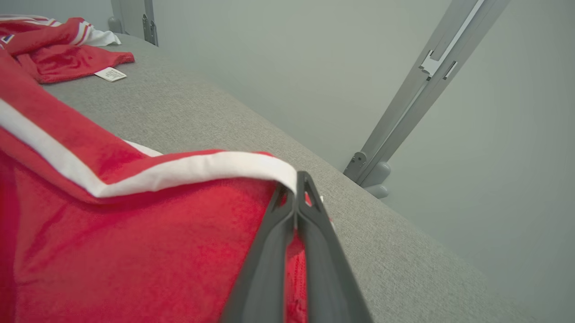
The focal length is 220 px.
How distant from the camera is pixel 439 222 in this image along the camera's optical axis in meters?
0.511

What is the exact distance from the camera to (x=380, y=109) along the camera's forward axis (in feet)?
1.592

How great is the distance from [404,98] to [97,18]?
907 millimetres

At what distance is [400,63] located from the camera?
1.379 feet

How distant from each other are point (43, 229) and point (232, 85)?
637 mm

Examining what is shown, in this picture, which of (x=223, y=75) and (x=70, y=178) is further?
(x=223, y=75)

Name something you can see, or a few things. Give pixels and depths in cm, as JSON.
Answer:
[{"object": "garment", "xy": [112, 242], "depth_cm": 13.3}, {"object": "grey metal post", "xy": [422, 85], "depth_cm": 41.8}]

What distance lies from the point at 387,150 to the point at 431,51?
0.714 feet

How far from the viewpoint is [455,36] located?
0.356 metres

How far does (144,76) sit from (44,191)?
0.242 m

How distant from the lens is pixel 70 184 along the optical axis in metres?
0.148

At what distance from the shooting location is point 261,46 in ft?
1.912

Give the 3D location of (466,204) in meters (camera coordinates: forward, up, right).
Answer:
(0.456, -0.094, 0.379)

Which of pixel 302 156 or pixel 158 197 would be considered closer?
pixel 158 197

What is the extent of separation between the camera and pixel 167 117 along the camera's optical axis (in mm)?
275

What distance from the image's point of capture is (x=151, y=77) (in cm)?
33.5

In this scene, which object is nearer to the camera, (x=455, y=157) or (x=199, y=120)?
(x=199, y=120)

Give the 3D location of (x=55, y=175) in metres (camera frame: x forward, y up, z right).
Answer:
(0.147, -0.011, -0.161)
